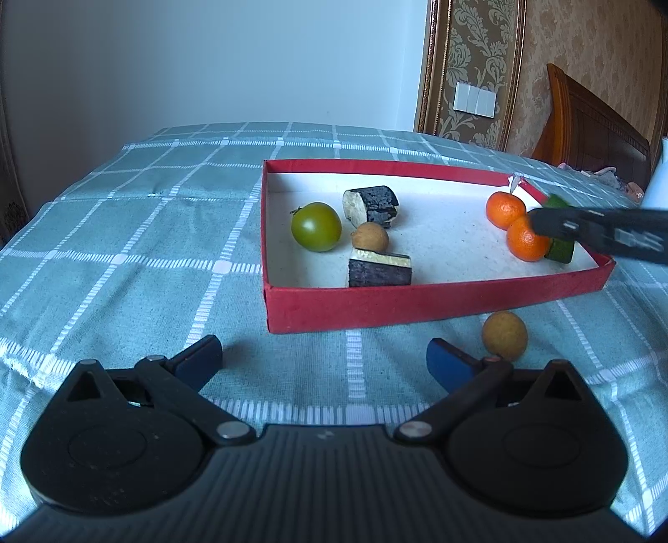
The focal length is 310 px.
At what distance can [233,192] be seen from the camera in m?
0.298

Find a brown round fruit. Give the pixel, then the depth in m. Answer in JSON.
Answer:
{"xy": [504, 335], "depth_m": 0.145}

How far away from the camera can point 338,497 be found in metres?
0.042

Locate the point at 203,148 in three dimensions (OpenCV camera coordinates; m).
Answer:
(-0.185, -0.177, 0.427)

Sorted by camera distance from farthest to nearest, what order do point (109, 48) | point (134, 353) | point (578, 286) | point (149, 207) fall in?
point (109, 48) → point (149, 207) → point (578, 286) → point (134, 353)

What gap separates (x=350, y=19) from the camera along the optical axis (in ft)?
2.043

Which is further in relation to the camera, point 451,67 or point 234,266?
point 451,67

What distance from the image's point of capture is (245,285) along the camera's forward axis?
0.635 feet

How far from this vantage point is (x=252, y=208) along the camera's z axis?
0.903ft

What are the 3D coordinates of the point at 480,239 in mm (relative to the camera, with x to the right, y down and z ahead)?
(141, -22, 258)

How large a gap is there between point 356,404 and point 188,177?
30.7 cm

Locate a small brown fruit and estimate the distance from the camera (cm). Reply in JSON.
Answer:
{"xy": [370, 237], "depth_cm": 20.4}

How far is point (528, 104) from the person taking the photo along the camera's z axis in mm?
870

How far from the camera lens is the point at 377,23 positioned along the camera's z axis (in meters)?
0.641

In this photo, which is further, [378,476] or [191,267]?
[191,267]

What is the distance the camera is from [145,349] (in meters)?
0.144

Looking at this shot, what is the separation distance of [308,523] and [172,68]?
84.8 cm

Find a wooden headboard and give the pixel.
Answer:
(593, 125)

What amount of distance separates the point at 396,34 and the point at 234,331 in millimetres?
877

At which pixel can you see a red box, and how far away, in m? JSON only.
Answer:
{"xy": [418, 307], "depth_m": 0.162}

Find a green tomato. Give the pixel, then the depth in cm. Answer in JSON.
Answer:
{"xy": [316, 227], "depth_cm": 20.4}

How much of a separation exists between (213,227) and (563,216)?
0.248 meters
